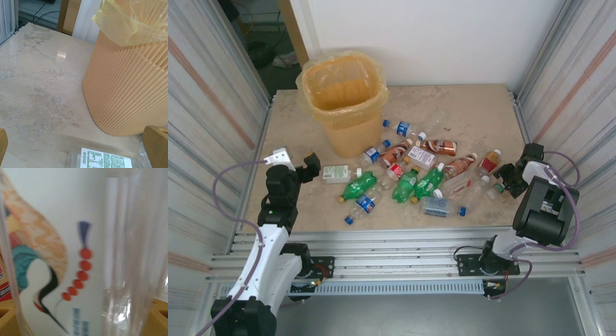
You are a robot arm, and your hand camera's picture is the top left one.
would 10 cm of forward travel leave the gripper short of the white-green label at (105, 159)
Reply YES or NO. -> NO
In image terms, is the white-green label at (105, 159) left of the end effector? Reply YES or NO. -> NO
